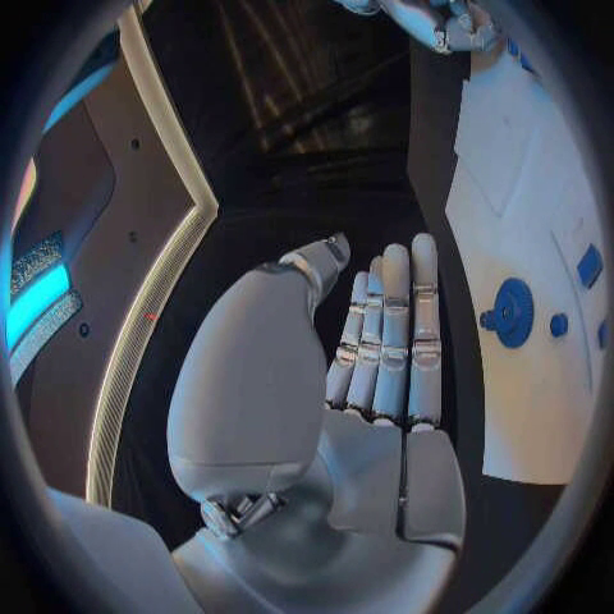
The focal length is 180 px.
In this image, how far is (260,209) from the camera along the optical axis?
1166mm

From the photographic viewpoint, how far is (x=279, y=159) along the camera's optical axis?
1.111 meters

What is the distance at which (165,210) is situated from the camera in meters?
1.031

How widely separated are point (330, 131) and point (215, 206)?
3.627ft

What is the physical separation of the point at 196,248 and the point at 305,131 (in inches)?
46.30

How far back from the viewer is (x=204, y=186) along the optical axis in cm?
119.8

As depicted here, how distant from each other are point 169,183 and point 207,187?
0.342 metres

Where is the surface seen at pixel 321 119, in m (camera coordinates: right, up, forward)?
(0.082, 0.967, 0.861)

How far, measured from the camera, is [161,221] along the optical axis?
1036 mm

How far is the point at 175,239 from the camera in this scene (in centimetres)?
115.6

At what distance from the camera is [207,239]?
1291 mm

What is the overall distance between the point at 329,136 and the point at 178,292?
1.482 metres

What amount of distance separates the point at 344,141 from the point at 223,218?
3.610 feet

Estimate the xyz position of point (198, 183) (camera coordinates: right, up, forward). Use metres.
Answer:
(-0.945, 0.845, 1.156)

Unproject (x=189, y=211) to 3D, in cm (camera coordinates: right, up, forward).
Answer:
(-103.4, 65.9, 119.9)

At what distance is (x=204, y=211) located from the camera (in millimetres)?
1279

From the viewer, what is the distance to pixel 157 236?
3.417 feet

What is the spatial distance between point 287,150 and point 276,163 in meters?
0.120
